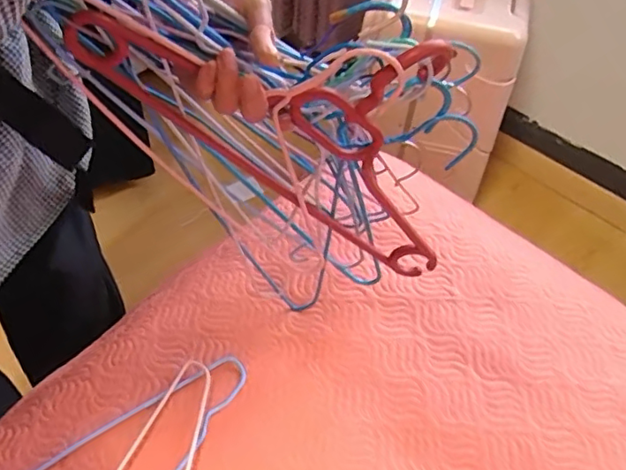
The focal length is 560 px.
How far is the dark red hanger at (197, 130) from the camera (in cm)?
46.9
